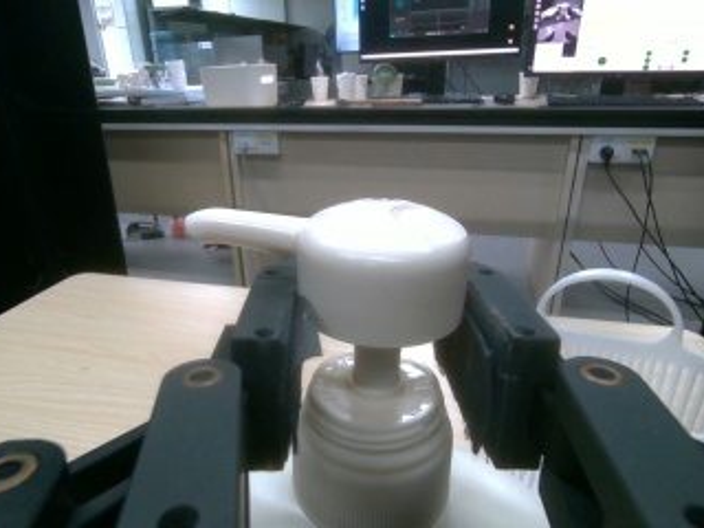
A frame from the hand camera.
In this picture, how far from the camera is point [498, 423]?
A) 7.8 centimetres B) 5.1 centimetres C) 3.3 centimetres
A
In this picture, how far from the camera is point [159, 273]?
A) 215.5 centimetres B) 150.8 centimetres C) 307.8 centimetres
A
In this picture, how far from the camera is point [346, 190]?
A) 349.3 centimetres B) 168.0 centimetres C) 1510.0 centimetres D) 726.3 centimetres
B
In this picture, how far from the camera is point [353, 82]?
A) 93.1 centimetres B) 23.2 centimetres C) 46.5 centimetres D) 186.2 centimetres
D
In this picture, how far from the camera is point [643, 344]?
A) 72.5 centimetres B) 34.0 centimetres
B
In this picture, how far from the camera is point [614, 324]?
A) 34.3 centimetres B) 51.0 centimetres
B
